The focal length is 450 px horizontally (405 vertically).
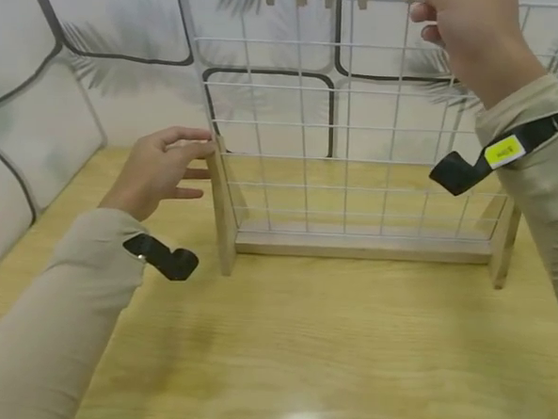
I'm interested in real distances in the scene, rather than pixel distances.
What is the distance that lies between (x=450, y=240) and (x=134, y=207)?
38.3cm

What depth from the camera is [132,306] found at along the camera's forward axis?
0.584 metres

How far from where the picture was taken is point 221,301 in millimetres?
580

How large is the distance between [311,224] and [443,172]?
326 mm

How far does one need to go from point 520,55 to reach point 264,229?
0.412 metres

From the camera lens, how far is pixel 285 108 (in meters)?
0.686

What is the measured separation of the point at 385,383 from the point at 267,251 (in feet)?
0.774

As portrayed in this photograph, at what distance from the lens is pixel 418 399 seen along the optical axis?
1.513 ft

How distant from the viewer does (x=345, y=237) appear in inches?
23.56

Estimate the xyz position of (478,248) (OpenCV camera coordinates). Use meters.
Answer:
(0.263, 0.058, 0.575)

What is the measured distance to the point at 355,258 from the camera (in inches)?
23.85

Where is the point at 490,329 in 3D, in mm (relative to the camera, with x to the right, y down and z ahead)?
(246, 156, 514)

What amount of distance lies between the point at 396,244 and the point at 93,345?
369mm

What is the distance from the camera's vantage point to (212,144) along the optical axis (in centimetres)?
50.2

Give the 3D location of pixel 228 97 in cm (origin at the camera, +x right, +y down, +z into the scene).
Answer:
(-7.7, -18.8, 68.7)

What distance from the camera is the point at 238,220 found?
0.624 m

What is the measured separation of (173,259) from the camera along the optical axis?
1.449ft
